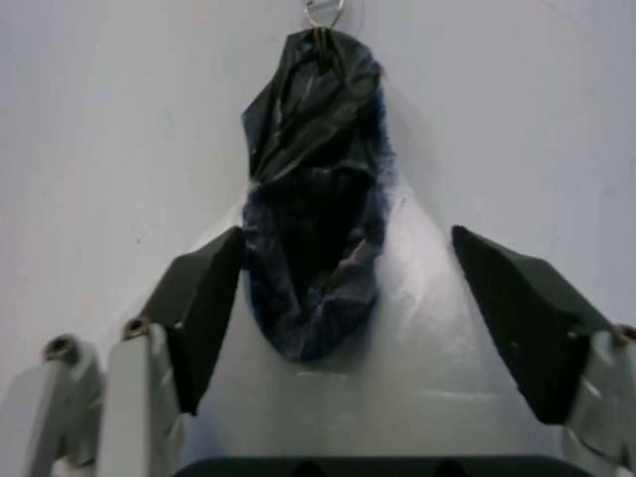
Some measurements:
I'd like to know the width of the garbage bag at <321, 158>. [centimeters] Roughly is fine. Say it as you would aloud. -> six centimetres
